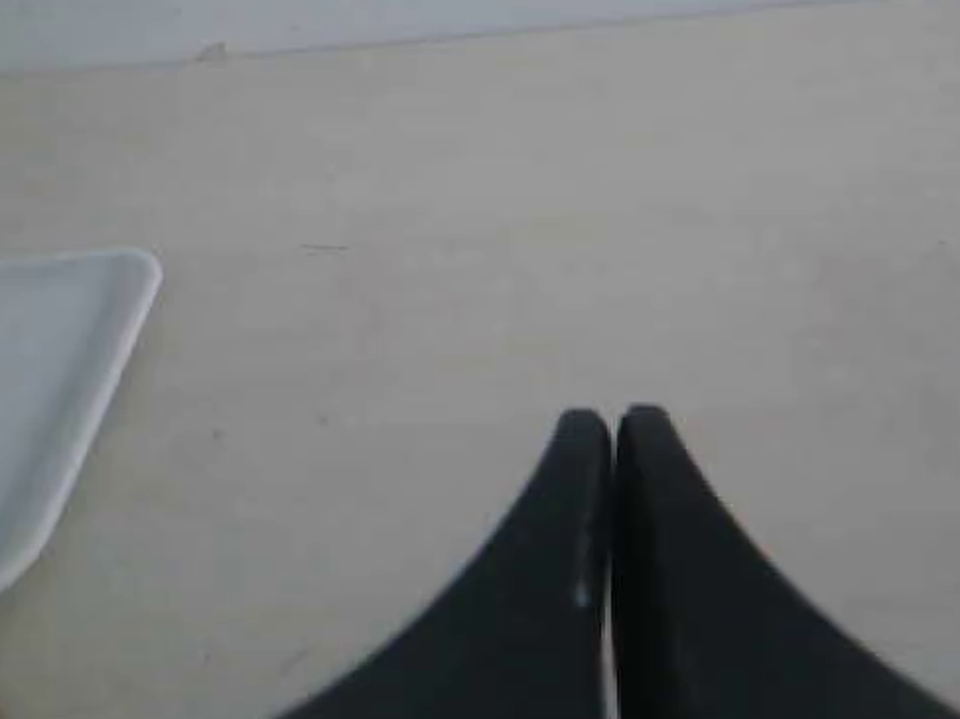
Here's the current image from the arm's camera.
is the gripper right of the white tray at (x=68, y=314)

Yes

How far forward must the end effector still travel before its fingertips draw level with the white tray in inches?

11.7

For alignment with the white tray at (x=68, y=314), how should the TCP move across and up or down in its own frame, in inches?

9.6 left, then 4.7 down

